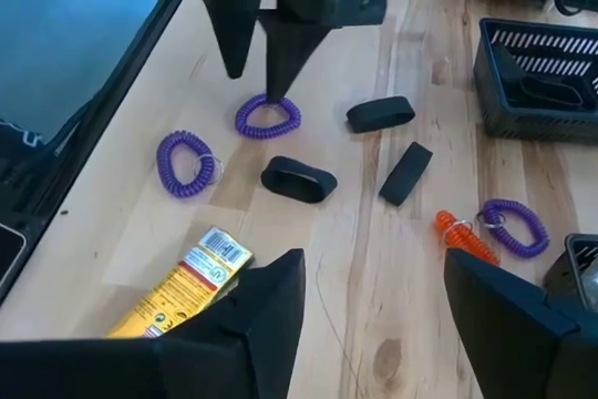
To reach the basket @ (590, 59), does the orange coil @ (460, 238) need to go left or right, judging by the image? Answer: Right
Across the image, toward the purple coil @ (182, 190), which way does the orange coil @ (460, 238) need to go? Left or right? Answer: Left
Considering only straight-line distance, is the yellow box @ (182, 295) more than 0.07 meters from the gripper's fingertips? (yes/no) Answer: Yes
The yellow box @ (182, 295) doesn't move, so does the basket @ (590, 59) have to travel farther from the camera or closer to the camera to get to it? Answer: Closer
To increase the distance from the basket @ (590, 59), which vertical direction in the image should the gripper take? Answer: Down
Which way does the basket @ (590, 59) have to go in the picture to reach the purple coil @ (182, 190)? Up or down? Answer: Down
